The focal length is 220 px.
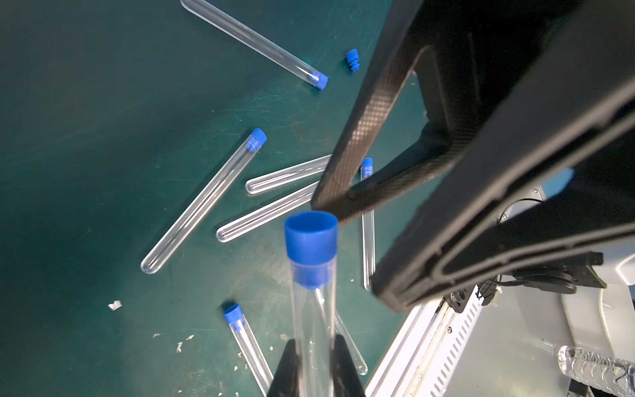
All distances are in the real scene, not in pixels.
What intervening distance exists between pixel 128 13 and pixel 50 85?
84 millimetres

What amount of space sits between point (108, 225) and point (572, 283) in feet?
1.584

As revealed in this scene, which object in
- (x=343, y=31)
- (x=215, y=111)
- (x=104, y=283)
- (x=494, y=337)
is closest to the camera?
(x=104, y=283)

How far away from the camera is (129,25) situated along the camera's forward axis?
0.627 feet

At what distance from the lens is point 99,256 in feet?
0.567

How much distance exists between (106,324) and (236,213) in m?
0.126

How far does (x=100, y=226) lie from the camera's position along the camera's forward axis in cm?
17.4

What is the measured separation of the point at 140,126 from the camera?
7.47 inches

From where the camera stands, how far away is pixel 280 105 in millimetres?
248

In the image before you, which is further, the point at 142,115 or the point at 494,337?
the point at 494,337

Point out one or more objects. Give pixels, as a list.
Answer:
- blue stopper (311,238)
- held tube (311,302)

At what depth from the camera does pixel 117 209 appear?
180mm

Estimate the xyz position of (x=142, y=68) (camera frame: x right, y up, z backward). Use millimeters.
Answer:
(-150, 114, -193)

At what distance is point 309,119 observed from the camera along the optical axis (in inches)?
10.32

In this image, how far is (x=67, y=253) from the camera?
0.165 m

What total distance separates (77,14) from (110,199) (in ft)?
0.461

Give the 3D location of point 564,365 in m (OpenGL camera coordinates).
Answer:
(0.571, -0.332, -0.503)

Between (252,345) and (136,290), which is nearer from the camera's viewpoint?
(136,290)
